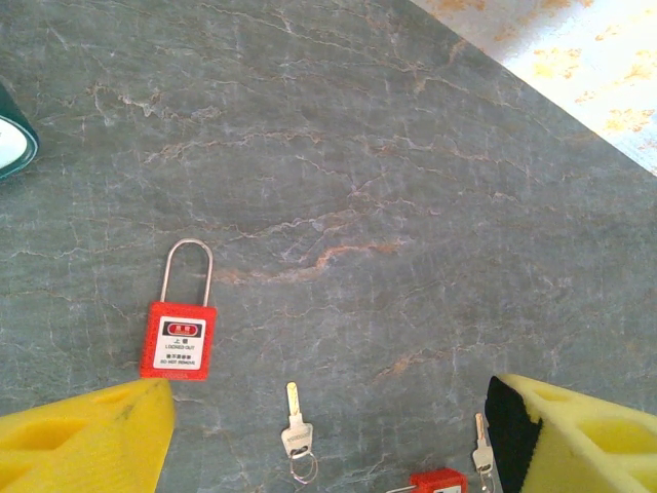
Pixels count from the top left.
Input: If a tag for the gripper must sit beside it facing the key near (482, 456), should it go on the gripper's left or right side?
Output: Right.
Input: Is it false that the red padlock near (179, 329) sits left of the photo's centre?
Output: No.
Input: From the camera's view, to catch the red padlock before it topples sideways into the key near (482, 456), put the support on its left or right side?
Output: Right.
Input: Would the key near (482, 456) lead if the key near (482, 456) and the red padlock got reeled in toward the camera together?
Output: No.
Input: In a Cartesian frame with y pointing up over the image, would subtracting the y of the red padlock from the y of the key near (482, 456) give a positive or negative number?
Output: Negative.
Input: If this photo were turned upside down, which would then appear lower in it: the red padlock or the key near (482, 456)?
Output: The red padlock.
